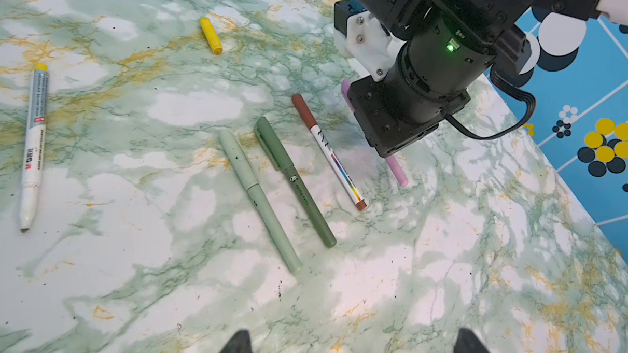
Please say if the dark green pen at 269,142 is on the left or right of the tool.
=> left
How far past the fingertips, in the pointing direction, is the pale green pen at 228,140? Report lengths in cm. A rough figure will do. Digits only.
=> 23
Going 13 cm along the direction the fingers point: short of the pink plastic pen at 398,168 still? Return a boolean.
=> true
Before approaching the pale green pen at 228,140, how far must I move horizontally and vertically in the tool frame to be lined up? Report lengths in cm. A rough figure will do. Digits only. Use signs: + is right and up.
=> -11, -5
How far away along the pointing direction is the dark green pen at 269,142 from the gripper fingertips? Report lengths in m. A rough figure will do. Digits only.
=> 0.25
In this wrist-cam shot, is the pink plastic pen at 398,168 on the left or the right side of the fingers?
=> right
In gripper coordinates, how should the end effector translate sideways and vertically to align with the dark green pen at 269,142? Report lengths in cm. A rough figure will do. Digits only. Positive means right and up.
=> -8, -6
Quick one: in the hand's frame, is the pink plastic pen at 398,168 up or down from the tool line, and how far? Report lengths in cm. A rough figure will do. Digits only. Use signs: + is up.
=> -11
